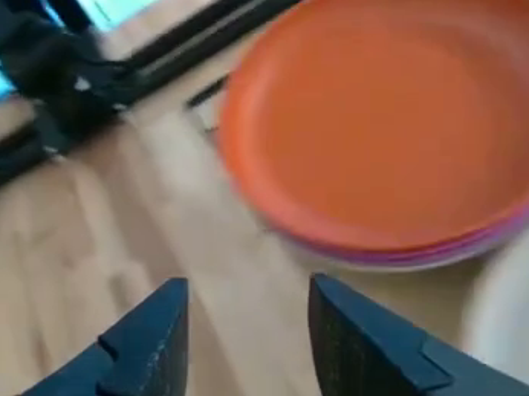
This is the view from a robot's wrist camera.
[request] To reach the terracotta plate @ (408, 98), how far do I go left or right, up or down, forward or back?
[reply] 11.6 cm to the right; 1.4 cm up; 21.5 cm forward.
